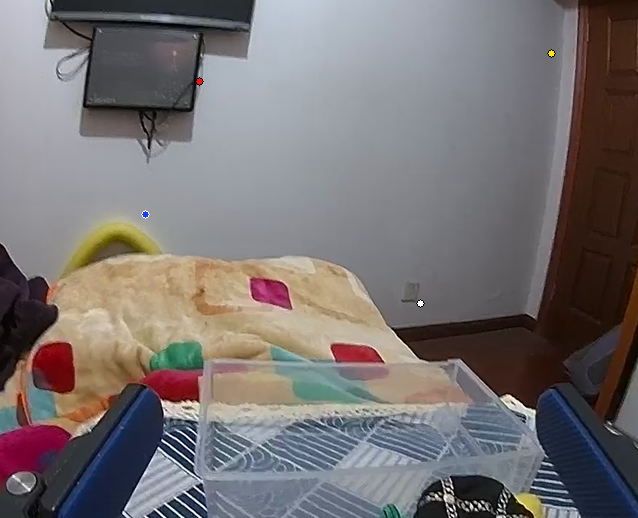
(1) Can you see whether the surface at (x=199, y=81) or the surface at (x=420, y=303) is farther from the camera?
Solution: surface at (x=420, y=303)
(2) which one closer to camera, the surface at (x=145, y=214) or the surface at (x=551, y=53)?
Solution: surface at (x=145, y=214)
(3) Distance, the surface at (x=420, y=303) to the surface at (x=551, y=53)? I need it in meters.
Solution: 1.51
